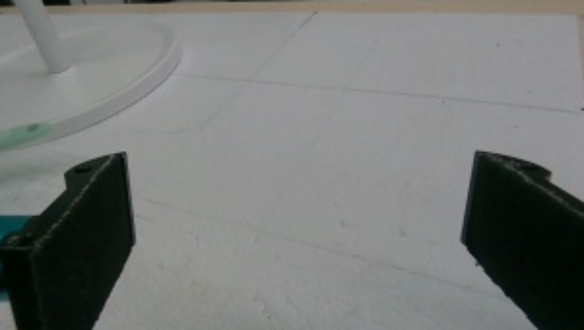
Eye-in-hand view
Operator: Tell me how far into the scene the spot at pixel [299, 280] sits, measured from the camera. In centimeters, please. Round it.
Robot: 16
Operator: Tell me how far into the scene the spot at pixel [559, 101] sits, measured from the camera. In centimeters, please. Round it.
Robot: 23
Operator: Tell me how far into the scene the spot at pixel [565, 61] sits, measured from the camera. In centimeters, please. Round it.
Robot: 26
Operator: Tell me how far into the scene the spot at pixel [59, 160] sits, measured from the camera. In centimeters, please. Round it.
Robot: 25
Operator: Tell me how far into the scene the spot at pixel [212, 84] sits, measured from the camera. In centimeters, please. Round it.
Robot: 30
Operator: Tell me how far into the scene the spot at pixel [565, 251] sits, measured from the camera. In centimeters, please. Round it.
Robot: 8
